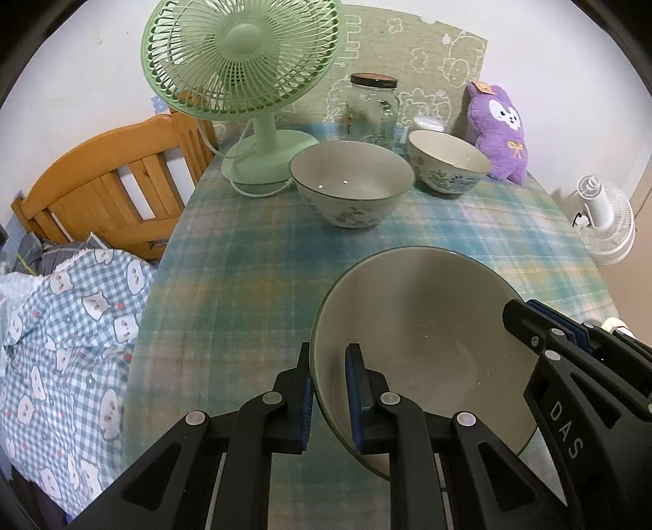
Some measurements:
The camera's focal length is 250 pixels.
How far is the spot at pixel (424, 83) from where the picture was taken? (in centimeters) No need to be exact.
35 cm.

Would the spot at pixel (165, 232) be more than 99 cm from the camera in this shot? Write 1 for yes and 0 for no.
0

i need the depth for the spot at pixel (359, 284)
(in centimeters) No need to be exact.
13 cm.

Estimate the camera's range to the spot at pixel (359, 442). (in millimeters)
64 mm.

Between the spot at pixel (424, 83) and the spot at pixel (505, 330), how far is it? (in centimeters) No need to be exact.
49 cm.

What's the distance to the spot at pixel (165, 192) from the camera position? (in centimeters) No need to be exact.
49 cm.

